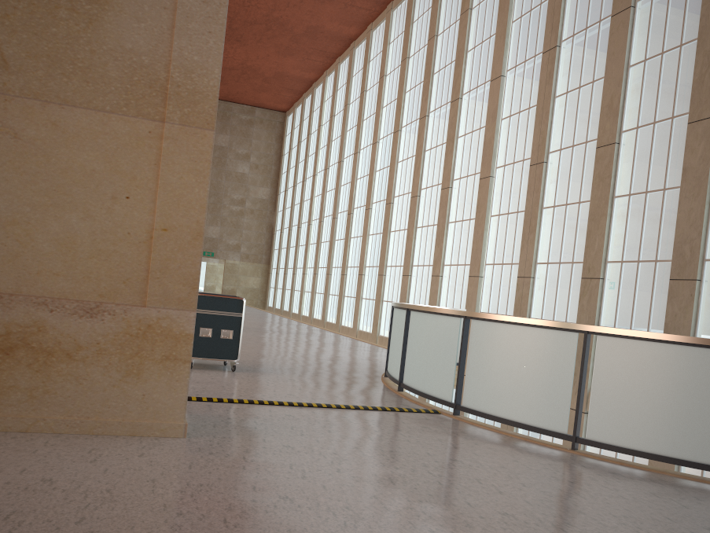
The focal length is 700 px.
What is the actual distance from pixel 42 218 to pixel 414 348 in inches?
293

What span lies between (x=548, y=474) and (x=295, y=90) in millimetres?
50961

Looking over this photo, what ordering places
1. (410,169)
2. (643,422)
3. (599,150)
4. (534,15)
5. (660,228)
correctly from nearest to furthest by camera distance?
(643,422) < (660,228) < (599,150) < (534,15) < (410,169)

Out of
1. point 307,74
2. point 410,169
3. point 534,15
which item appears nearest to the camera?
point 534,15

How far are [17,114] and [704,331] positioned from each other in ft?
43.6

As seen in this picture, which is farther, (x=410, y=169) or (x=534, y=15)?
(x=410, y=169)

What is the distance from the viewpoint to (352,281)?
127 ft

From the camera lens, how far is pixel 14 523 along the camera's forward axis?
4.81 metres

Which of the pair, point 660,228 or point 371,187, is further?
point 371,187

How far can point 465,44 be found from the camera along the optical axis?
27716 mm

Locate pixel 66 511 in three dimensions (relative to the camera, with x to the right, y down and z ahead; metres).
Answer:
(-2.15, 1.83, 5.15)

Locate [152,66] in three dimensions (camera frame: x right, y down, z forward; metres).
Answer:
(-2.23, -2.20, 7.92)

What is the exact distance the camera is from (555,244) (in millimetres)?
20193

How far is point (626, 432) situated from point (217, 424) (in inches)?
211

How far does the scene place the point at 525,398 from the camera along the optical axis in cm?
1015

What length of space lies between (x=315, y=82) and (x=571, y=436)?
154 ft

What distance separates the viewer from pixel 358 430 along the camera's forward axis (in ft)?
30.8

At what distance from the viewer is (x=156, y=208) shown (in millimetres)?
7903

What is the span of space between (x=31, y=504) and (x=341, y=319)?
114 ft

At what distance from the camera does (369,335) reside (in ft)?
114

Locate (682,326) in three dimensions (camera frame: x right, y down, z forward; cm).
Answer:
(710, 130, 1487)

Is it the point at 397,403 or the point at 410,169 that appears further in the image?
the point at 410,169

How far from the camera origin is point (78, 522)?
495 centimetres
